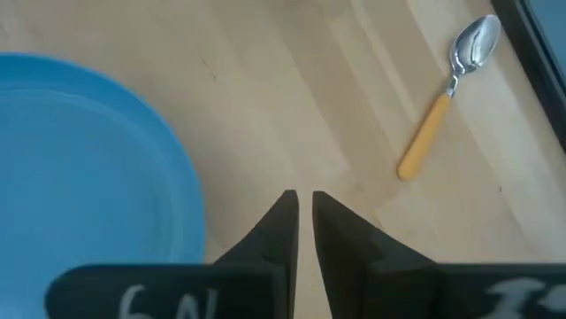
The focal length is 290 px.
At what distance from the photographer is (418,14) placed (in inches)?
11.84

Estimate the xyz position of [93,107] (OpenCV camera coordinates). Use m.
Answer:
(-0.152, -0.042, 0.227)

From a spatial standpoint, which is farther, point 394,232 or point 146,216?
point 394,232

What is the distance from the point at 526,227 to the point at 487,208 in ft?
0.180

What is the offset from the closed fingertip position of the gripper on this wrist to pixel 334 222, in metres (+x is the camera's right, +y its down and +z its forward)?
(0.003, -0.002, -0.031)

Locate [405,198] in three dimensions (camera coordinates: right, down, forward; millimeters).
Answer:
(120, 39, 287)

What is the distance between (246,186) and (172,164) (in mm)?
64

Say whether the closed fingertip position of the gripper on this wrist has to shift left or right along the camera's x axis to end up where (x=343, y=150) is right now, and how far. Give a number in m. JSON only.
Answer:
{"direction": "right", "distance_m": 0.046}

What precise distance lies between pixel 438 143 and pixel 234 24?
0.233 meters

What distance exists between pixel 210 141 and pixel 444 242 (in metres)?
0.253

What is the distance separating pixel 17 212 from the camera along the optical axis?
214 mm

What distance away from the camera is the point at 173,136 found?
8.89 inches

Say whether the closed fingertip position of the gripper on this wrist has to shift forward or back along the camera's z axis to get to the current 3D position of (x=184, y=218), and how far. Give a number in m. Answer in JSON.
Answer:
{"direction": "forward", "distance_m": 0.120}

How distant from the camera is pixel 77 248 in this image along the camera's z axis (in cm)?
22.1

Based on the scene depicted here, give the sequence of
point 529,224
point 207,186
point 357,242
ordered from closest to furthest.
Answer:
point 357,242 → point 207,186 → point 529,224

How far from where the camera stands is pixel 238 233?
0.253 m

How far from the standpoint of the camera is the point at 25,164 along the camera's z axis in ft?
0.711

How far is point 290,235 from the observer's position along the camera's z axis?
0.073 metres

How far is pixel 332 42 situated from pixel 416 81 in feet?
0.321

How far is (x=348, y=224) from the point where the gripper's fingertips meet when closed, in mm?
34

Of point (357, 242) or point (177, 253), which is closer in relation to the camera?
point (357, 242)

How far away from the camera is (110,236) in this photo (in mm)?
226

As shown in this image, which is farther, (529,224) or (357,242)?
(529,224)

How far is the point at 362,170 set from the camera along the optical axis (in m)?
0.279

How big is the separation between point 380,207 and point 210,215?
16.1 cm

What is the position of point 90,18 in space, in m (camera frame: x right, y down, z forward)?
(-0.162, -0.118, 0.238)

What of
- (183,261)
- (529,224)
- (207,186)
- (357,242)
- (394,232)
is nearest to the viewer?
(357,242)
